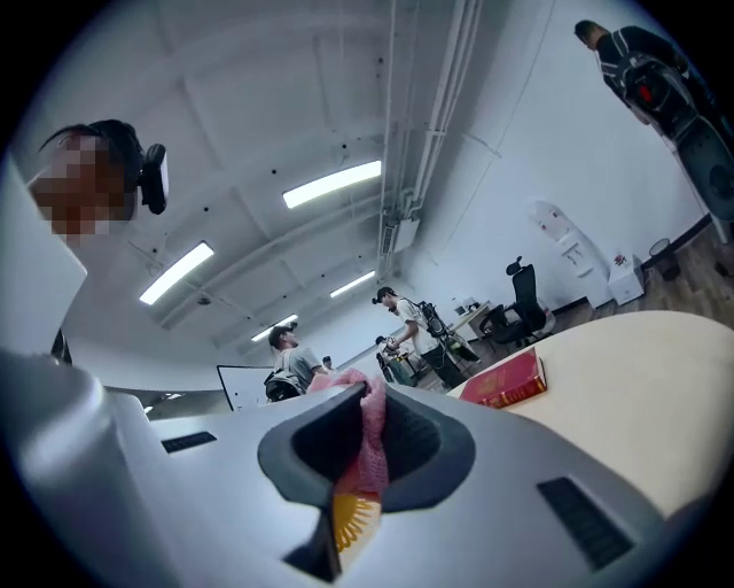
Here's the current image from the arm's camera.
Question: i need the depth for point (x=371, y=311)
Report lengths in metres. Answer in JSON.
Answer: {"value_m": 5.02}

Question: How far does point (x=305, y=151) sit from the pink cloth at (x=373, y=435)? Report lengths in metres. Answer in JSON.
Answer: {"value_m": 2.89}

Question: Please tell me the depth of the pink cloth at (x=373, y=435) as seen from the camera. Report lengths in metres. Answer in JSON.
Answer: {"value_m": 0.09}

